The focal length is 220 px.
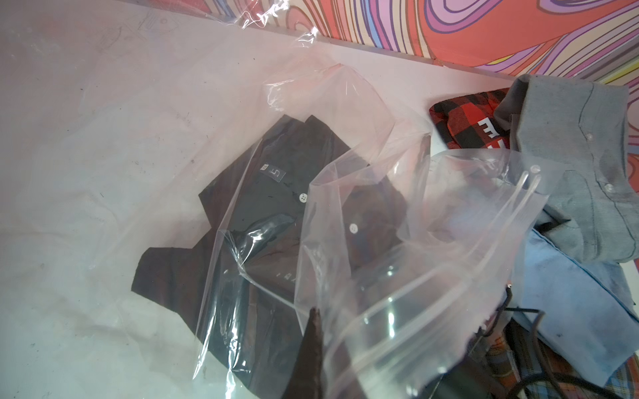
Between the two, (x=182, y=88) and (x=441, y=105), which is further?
(x=441, y=105)

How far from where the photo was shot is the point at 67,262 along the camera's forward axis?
234mm

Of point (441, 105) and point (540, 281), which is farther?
point (441, 105)

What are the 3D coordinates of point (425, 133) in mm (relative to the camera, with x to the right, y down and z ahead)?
(191, -106, 404)

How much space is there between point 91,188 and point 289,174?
0.229 m

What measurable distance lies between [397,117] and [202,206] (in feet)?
1.133

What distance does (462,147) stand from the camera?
38.8cm

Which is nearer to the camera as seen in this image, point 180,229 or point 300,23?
point 180,229

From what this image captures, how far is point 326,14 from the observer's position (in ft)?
1.328

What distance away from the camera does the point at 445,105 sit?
40.9 cm

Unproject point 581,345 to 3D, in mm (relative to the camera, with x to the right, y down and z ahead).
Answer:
(295, 158, 251)

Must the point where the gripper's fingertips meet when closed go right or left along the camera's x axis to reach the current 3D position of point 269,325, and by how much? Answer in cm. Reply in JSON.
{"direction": "left", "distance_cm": 5.4}

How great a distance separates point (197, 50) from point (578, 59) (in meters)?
0.819

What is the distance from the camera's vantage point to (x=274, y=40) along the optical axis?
1.266 feet

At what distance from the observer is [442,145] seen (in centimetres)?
41.0

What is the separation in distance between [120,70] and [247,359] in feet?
1.267

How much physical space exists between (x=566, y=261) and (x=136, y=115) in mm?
610

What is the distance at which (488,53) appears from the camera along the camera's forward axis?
1.631 feet

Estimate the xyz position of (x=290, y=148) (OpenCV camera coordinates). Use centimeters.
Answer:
(-4.2, -6.4, 31.7)

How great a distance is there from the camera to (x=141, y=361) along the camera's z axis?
0.738 feet

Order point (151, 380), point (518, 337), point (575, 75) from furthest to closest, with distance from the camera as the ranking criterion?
point (575, 75) → point (518, 337) → point (151, 380)

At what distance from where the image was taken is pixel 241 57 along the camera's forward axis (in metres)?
0.360

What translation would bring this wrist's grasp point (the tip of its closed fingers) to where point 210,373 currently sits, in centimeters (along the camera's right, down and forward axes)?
(-11.6, 12.5, 14.0)

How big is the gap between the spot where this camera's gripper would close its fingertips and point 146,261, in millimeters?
237

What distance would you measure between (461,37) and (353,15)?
237 mm

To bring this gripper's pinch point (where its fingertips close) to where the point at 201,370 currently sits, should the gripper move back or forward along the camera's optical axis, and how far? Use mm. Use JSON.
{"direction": "forward", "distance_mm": 139}

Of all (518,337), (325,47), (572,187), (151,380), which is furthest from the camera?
(325,47)
